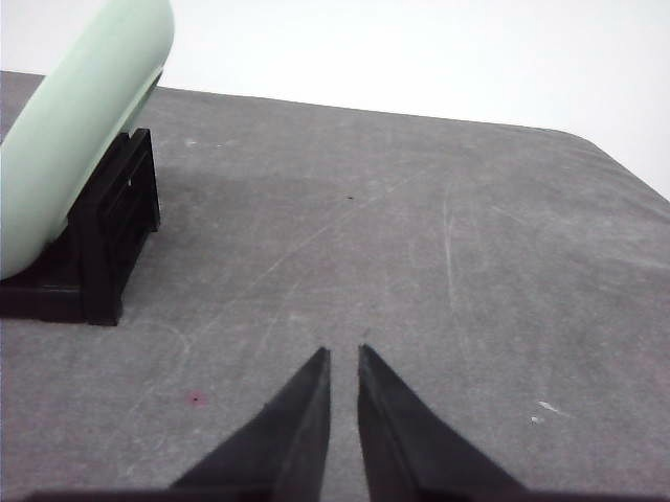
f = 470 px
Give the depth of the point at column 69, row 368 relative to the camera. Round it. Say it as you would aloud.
twenty-five centimetres

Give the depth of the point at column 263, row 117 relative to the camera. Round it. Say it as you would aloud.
sixty-two centimetres

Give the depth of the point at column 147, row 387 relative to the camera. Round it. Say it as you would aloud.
twenty-five centimetres

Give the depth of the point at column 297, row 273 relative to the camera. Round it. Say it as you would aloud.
thirty-five centimetres

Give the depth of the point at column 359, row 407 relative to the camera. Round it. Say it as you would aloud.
eleven centimetres

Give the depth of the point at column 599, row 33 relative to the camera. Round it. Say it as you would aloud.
sixty-five centimetres

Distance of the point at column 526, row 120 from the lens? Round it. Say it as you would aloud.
seventy-one centimetres

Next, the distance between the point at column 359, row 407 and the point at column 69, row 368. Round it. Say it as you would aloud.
twenty-one centimetres

